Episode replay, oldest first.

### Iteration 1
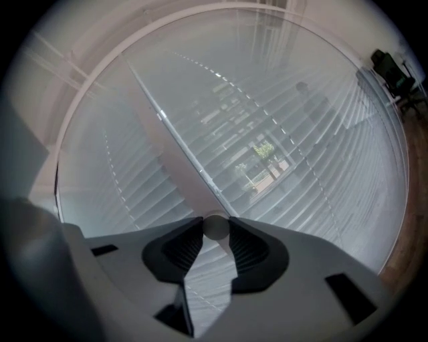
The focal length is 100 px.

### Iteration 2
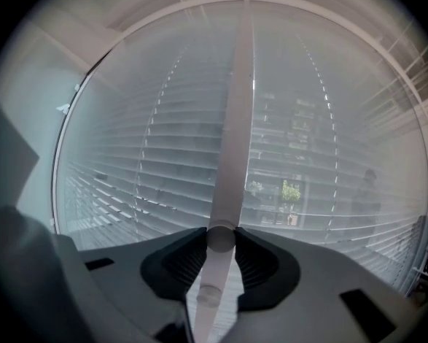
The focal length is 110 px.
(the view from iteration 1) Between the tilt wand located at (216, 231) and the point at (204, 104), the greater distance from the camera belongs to the point at (204, 104).
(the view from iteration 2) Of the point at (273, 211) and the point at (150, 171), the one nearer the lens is the point at (273, 211).
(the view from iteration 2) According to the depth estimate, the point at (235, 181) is 4.3 inches from the camera.
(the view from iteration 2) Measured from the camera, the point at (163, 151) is 6.9 inches away.
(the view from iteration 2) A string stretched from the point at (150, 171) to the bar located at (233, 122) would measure 6.1 inches.
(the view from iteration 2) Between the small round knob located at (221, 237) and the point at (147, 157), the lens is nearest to the small round knob located at (221, 237).
